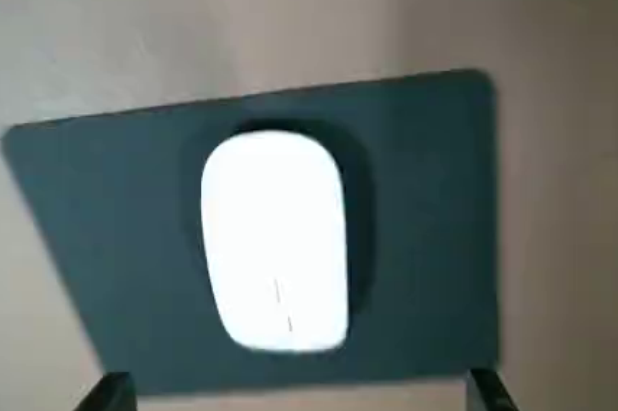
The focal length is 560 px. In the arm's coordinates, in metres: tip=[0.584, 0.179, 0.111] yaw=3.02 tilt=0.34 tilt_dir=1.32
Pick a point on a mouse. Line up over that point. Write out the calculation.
Mouse: at (277, 236)
Where the gripper would land: (325, 217)
Offset right in the image ≈ -0.021 m
Offset up in the image ≈ -0.011 m
Image right, in the arm's axes = (cos(yaw), sin(yaw)) = (cos(3.02), sin(3.02)) = (-0.993, 0.121)
Image up, in the arm's axes = (-sin(yaw), cos(yaw)) = (-0.121, -0.993)
Move = offset right × image right + offset up × image up = -0.021 × (-0.993, 0.121) + (-0.011) × (-0.121, -0.993) = (0.022, 0.008) m
New position = tip + move = (0.584, 0.179) + (0.022, 0.008) = (0.606, 0.187) m
Distance to move = √(0.022² + 0.008²) = 0.023 m
Lined up before the move (within 0.02 m)? 0.023 ≥ 0.02, so no
